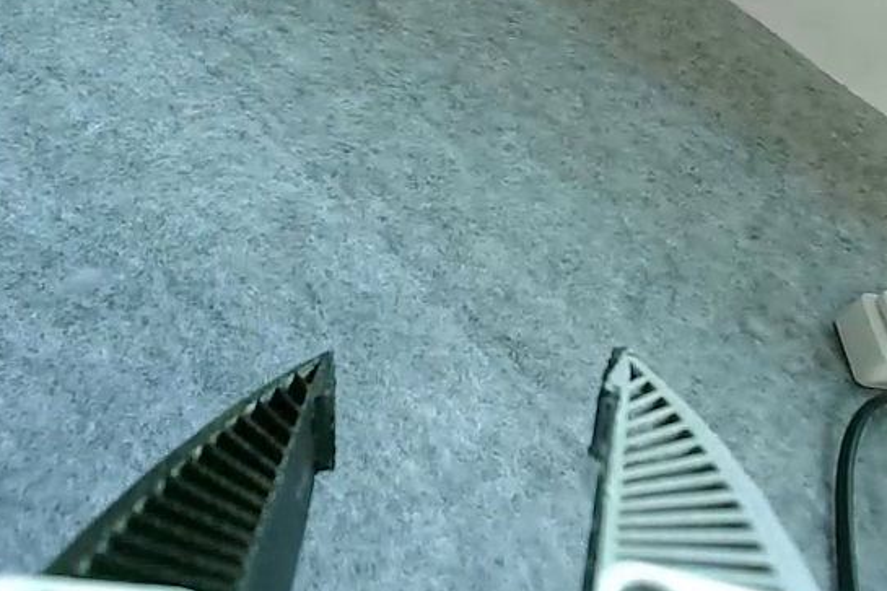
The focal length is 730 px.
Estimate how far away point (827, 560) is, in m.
0.214
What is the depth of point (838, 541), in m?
0.218
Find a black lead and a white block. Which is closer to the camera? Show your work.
Black lead: at (847, 502), depth ≈ 22.5 cm
White block: at (876, 337), depth ≈ 25.7 cm
Comparison: 22.5 < 25.7
Closer: black lead
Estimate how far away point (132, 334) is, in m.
0.206
